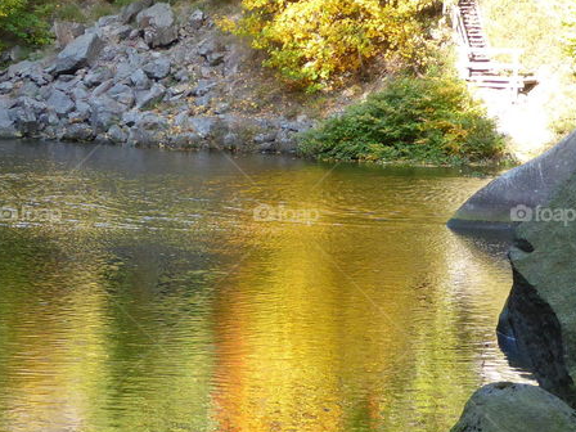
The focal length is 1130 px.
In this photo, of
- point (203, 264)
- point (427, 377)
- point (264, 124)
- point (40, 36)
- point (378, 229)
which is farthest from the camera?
point (40, 36)

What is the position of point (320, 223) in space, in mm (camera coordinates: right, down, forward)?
(595, 131, 20648)

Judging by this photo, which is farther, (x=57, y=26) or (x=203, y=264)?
(x=57, y=26)

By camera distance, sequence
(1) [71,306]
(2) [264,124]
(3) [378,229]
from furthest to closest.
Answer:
(2) [264,124] → (3) [378,229] → (1) [71,306]

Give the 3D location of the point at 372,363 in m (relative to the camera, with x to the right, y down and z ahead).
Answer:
(0.84, 1.47, 11.27)

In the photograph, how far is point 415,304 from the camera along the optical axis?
14.1m

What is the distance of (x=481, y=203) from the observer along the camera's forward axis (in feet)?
68.8

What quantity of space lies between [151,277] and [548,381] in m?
8.22

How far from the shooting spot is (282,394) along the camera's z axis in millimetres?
10139

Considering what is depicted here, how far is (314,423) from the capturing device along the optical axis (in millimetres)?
9260

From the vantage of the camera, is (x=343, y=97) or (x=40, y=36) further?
(x=40, y=36)

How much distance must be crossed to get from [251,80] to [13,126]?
8.36 m

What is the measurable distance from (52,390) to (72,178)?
1679cm

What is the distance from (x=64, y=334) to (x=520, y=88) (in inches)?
968

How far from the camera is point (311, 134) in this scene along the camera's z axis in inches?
1366

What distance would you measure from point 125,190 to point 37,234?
606cm

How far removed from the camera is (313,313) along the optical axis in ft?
44.3

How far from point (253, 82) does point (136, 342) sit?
28.5m

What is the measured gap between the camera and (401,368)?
11.1 m

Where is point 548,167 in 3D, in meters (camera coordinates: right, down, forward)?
(4.72, -0.87, 20.71)

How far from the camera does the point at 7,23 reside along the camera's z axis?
44.2 m

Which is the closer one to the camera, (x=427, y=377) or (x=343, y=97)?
(x=427, y=377)

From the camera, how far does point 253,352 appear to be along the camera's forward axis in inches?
457
